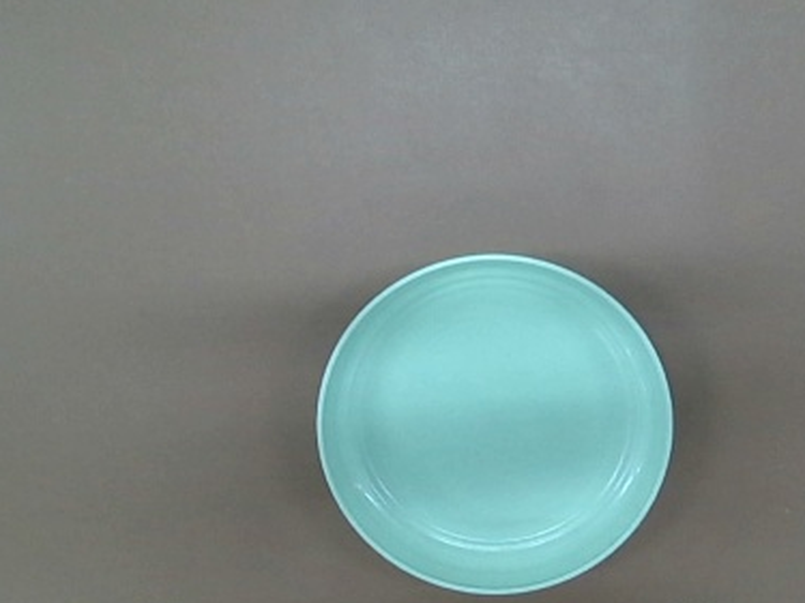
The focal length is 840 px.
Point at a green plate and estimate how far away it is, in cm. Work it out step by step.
Location: (499, 402)
Endpoints: (318, 424), (670, 424)
Apparent size = 670 - 318 = 352 px
Physical size ~ 19.6 cm
Distance from the camera = focal length * physical size / apparent size = 840 * 19.6 / 352 = 46.8 cm
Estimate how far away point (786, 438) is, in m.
0.49
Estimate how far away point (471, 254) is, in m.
0.47
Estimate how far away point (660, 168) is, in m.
0.46
